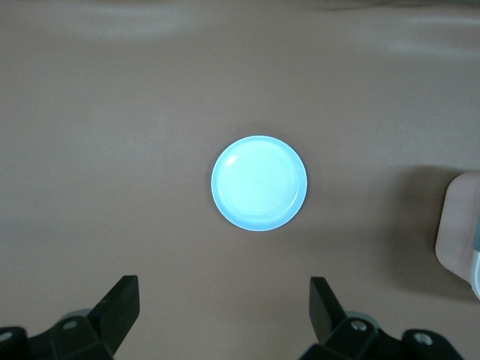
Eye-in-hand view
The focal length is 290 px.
Along where the gripper points, the separation between its tips and the blue plate near (259, 175) is 0.418 m.
Depth aside, aligning with the blue plate near (259, 175) needs a move of 0.043 m to the right and 0.040 m up.
